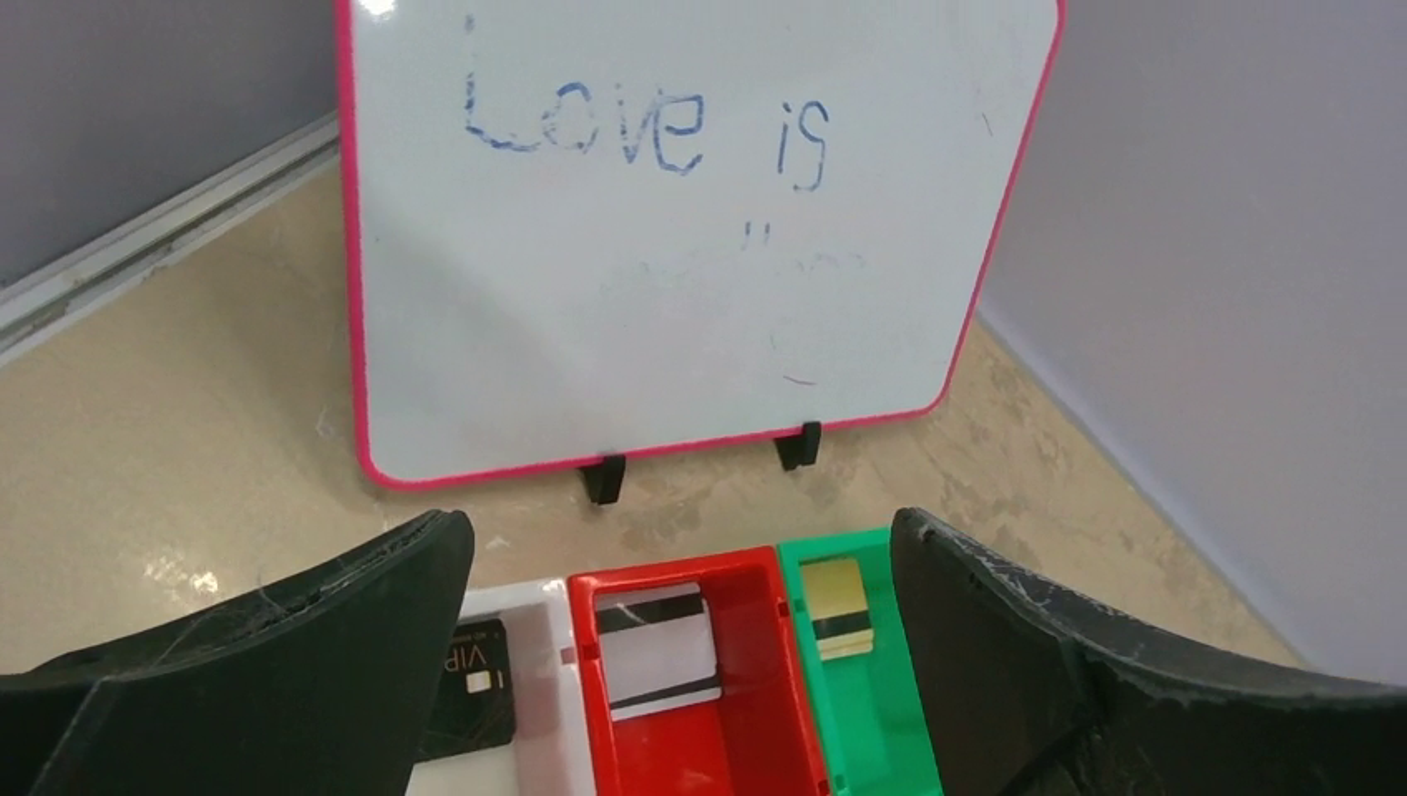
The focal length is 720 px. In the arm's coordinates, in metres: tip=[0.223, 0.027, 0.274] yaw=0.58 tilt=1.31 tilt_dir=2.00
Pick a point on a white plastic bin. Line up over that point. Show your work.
White plastic bin: at (520, 606)
Where the gripper would land: (429, 645)
Gap right in the picture ≈ 0.024 m
Gap up in the picture ≈ 0.012 m
Picture right, in the arm's axes = (cos(yaw), sin(yaw)) = (cos(0.58), sin(0.58)) = (0.836, 0.548)
Picture up, in the arm's axes = (-sin(yaw), cos(yaw)) = (-0.548, 0.836)
Move = gap right × picture right + gap up × picture up = 0.024 × (0.836, 0.548) + 0.012 × (-0.548, 0.836) = (0.013, 0.023) m
Target = tip + move = (0.223, 0.027) + (0.013, 0.023) = (0.236, 0.050) m
Length of the move = √(0.013² + 0.023²) = 0.026 m
Lined up to begin with (within 0.02 m)? 0.026 ≥ 0.02, so no
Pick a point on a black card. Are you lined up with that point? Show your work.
Black card: at (472, 725)
Where the gripper would land: (429, 645)
Gap right in the picture ≈ 0.026 m
Gap up in the picture ≈ -0.037 m
Picture right, in the arm's axes = (cos(yaw), sin(yaw)) = (cos(0.58), sin(0.58)) = (0.836, 0.548)
Picture up, in the arm's axes = (-sin(yaw), cos(yaw)) = (-0.548, 0.836)
Move = gap right × picture right + gap up × picture up = 0.026 × (0.836, 0.548) + (-0.037) × (-0.548, 0.836) = (0.042, -0.017) m
Target = tip + move = (0.223, 0.027) + (0.042, -0.017) = (0.265, 0.010) m
Length of the move = √(0.042² + (-0.017)²) = 0.045 m
Lined up (within 0.02 m)? 0.045 ≥ 0.02, so no
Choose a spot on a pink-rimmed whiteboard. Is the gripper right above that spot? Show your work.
Pink-rimmed whiteboard: at (676, 189)
Where the gripper would land: (429, 645)
Gap right in the picture ≈ 0.058 m
Gap up in the picture ≈ 0.212 m
Picture right, in the arm's axes = (cos(yaw), sin(yaw)) = (cos(0.58), sin(0.58)) = (0.836, 0.548)
Picture up, in the arm's axes = (-sin(yaw), cos(yaw)) = (-0.548, 0.836)
Move = gap right × picture right + gap up × picture up = 0.058 × (0.836, 0.548) + 0.212 × (-0.548, 0.836) = (-0.068, 0.209) m
Target = tip + move = (0.223, 0.027) + (-0.068, 0.209) = (0.155, 0.236) m
Length of the move = √((-0.068)² + 0.209²) = 0.220 m
Lined up (within 0.02 m)? 0.220 ≥ 0.02, so no
